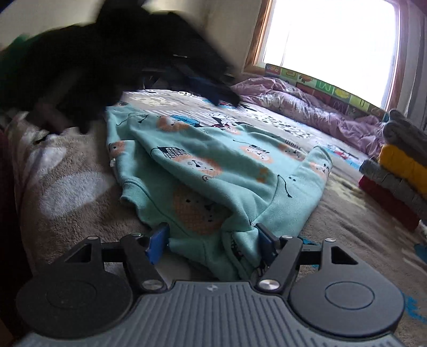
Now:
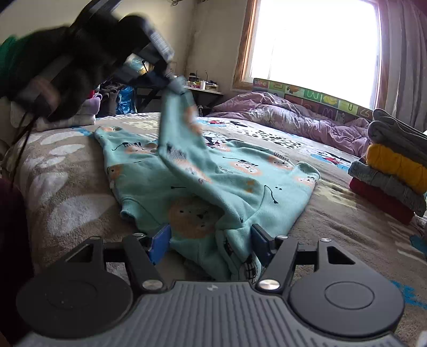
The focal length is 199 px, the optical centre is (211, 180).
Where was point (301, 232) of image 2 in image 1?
[314, 230]
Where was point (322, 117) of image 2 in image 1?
[332, 110]
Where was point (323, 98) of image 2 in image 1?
[335, 91]
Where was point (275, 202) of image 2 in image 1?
[289, 196]
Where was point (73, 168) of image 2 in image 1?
[73, 143]
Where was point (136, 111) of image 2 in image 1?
[144, 87]
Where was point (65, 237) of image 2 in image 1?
[58, 221]
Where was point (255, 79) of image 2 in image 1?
[267, 65]
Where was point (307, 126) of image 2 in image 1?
[317, 117]
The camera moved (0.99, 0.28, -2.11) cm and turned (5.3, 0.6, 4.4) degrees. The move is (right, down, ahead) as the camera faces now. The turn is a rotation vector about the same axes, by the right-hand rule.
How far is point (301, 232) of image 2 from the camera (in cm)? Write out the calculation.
Same point in image 1: (314, 230)
Lens distortion: too large to triangulate
Estimated depth ~ 20.9 cm
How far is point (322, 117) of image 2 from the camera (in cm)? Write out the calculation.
Same point in image 1: (332, 110)
Lens distortion: too large to triangulate
Estimated depth ~ 143.2 cm
